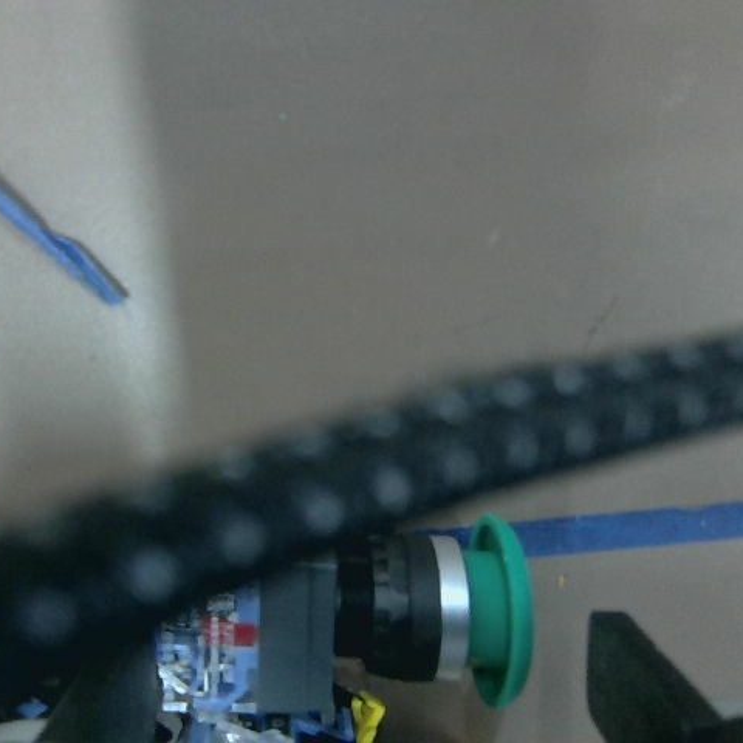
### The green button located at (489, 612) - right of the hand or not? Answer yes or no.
yes

